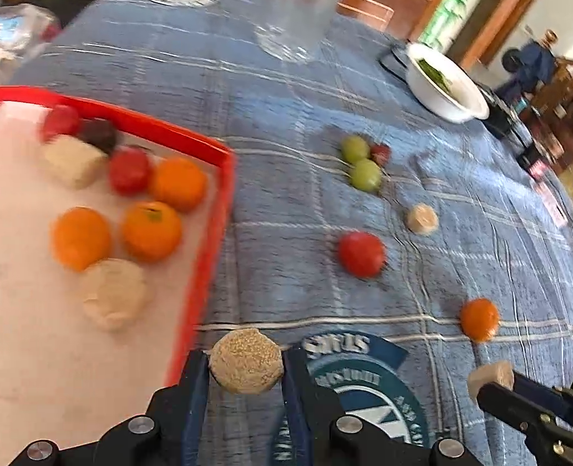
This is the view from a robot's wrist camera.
The camera is separated from the point at (53, 421) by 12.2 cm.
From where the picture was taken, the point at (295, 271) is about 22.5 cm away.
Seen from the camera, the point at (212, 125) lies further off than the point at (431, 338) by about 4.2 cm.
The estimated distance from the point at (297, 46) to the point at (295, 271) is 29.9 cm.
The direct distance between the point at (333, 366) and the point at (431, 338) works out to 9.0 cm.
Of the point at (297, 46) and the point at (211, 221), the one with the larger depth is the point at (297, 46).
Looking through the camera, the point at (333, 366) is about 19.8 cm away.
